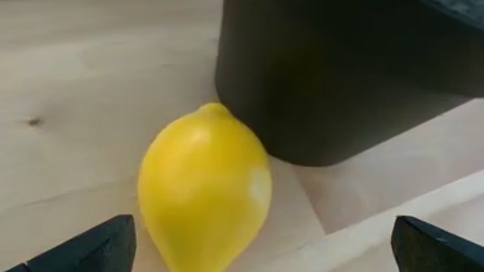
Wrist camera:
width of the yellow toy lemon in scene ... 2 in
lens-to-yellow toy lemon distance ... 5 in
